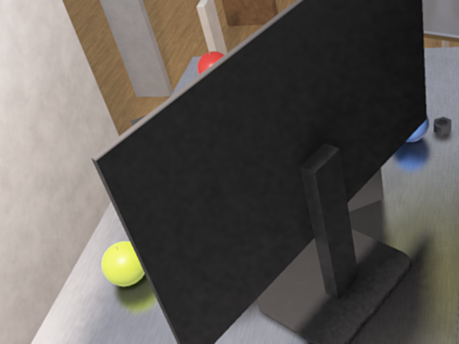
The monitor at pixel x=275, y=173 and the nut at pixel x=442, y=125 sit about 2 feet from each other.
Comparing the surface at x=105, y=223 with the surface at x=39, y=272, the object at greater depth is the surface at x=39, y=272.
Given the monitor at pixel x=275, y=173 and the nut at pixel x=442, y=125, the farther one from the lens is the nut.
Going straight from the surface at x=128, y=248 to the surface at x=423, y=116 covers 2 feet.
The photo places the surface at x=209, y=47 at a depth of 9 feet.
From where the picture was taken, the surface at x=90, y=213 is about 6 feet away.
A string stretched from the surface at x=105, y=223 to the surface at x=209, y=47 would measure 5 feet.
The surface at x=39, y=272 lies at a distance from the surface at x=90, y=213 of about 1 foot.
